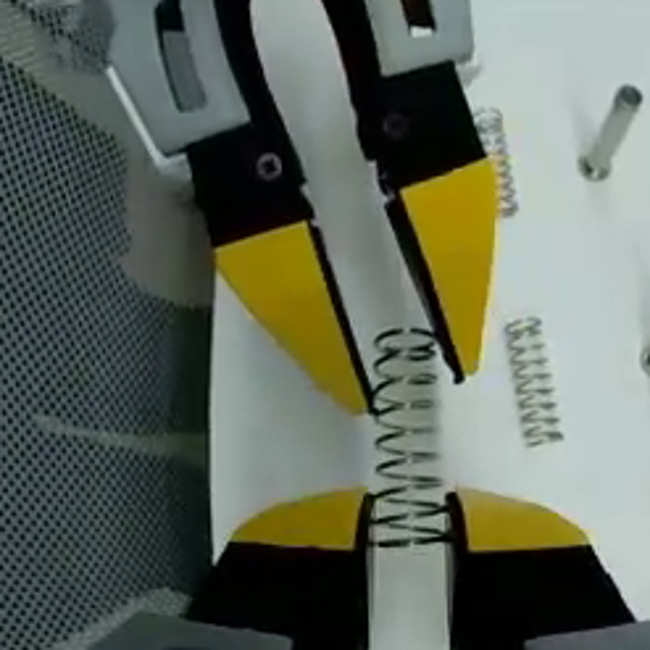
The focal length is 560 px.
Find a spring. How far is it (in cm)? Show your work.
Position in the image: (530, 359)
Opposite edges: (521, 318), (543, 443)
Size in the image = sqrt((543 - 521)^2 + (443 - 318)^2) = 127 px
True size: about 5.3 cm
Distance from the camera = focal length * true size / size in the image = 560 * 5.3 / 127 = 23.4 cm
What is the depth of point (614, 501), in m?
0.198
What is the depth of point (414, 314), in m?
0.234
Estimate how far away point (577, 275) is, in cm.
23.6
